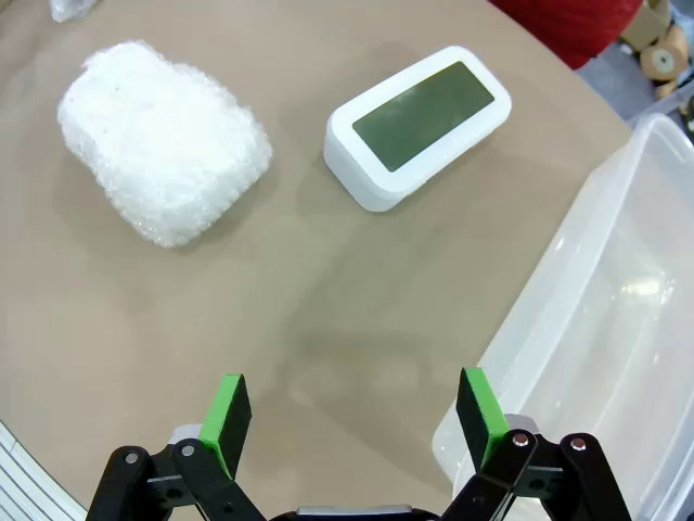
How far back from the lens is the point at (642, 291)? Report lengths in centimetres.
It's 31.2 centimetres away.
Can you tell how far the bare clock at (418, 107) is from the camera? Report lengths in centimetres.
Depth: 24.7 centimetres.
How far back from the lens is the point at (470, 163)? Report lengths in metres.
0.299 metres from the camera.
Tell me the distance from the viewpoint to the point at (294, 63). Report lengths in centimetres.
Approximately 28.9 centimetres.
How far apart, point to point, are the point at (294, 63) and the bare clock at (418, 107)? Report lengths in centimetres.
Straight line: 11.5 centimetres.
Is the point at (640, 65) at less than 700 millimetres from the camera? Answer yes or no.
No.
